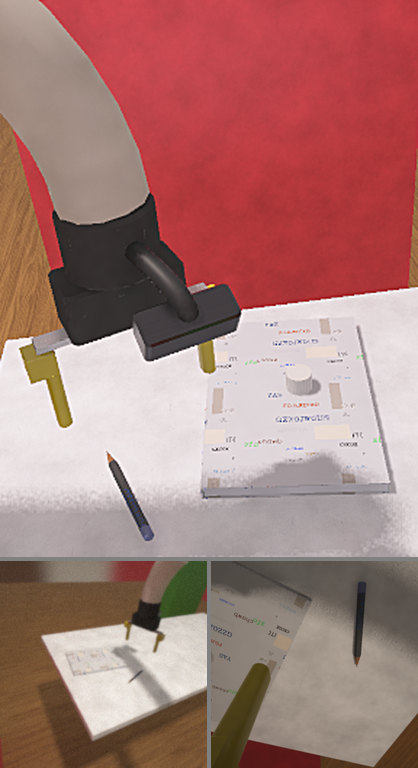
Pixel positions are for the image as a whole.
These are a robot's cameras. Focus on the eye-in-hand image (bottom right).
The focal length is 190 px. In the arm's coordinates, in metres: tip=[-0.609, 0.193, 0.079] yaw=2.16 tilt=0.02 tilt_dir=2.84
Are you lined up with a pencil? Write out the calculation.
Pencil: at (359, 620)
Where the gripper would land: (339, 609)
Error right in the image ~ 0.023 m
Error up in the image ~ -0.011 m
Image right, in the arm's axes = (cos(yaw), sin(yaw)) = (cos(2.16), sin(2.16)) = (-0.556, 0.831)
Image up, in the arm's axes = (-sin(yaw), cos(yaw)) = (-0.831, -0.556)
Move = error right * image right + error up * image up = 0.023 * (-0.556, 0.831) + (-0.011) * (-0.831, -0.556) = (-0.004, 0.025) m
New position = tip + move = (-0.609, 0.193) + (-0.004, 0.025) = (-0.613, 0.218) m
Length of the move = sqrt((-0.004)**2 + 0.025**2) = 0.025 m
Lined up (within 0.02 m)? 0.025 >= 0.02, so no
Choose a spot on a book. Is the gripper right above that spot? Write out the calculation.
Book: at (218, 624)
Where the gripper would land: (339, 609)
Error right in the image ~ -0.142 m
Error up in the image ~ -0.011 m
Image right, in the arm's axes = (cos(yaw), sin(yaw)) = (cos(2.16), sin(2.16)) = (-0.556, 0.831)
Image up, in the arm's axes = (-sin(yaw), cos(yaw)) = (-0.831, -0.556)
Move = error right * image right + error up * image up = -0.142 * (-0.556, 0.831) + (-0.011) * (-0.831, -0.556) = (0.088, -0.112) m
New position = tip + move = (-0.609, 0.193) + (0.088, -0.112) = (-0.521, 0.081) m
Length of the move = sqrt(0.088**2 + (-0.112)**2) = 0.142 m
Lined up (within 0.02 m)? 0.142 >= 0.02, so no
